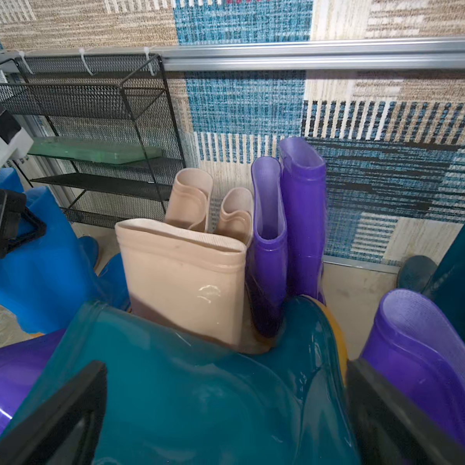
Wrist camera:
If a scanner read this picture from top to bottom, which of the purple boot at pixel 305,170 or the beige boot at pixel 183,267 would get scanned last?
The beige boot

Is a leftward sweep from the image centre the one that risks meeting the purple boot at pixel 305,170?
No

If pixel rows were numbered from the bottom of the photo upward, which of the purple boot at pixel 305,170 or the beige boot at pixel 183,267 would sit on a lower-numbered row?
The beige boot

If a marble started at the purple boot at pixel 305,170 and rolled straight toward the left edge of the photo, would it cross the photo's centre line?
Yes

